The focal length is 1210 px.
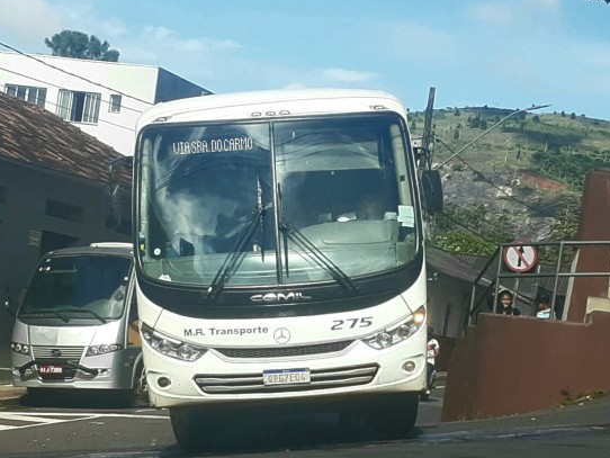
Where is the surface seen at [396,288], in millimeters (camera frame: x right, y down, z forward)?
(776, 504, 10218)

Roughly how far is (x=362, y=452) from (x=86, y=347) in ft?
32.3

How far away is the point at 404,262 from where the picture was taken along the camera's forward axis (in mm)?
10376

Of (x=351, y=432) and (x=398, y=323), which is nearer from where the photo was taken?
(x=398, y=323)

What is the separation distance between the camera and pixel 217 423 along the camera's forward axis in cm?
1194

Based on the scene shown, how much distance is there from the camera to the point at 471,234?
68361 millimetres

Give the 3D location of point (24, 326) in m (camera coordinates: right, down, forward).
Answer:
(-4.42, 1.54, 19.10)

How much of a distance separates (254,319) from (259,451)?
1.30 m

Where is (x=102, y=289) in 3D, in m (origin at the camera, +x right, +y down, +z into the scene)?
(-3.21, 0.97, 19.29)

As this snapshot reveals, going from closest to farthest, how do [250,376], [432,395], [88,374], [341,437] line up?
[250,376]
[341,437]
[88,374]
[432,395]

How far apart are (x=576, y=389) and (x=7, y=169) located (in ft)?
38.9

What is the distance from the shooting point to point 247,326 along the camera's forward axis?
1005 cm

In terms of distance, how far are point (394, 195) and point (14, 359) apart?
409 inches

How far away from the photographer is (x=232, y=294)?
33.4ft

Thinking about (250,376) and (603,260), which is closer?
(250,376)

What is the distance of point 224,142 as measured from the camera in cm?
1080

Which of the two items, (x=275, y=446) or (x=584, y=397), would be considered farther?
(x=584, y=397)

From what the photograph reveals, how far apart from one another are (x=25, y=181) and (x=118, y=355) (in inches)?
221

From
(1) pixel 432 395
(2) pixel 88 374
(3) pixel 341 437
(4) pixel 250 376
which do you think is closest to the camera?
(4) pixel 250 376

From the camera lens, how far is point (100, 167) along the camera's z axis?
86.3 feet

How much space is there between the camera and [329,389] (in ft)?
32.9

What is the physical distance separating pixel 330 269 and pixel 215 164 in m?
1.45

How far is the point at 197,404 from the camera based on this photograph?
10.2 m
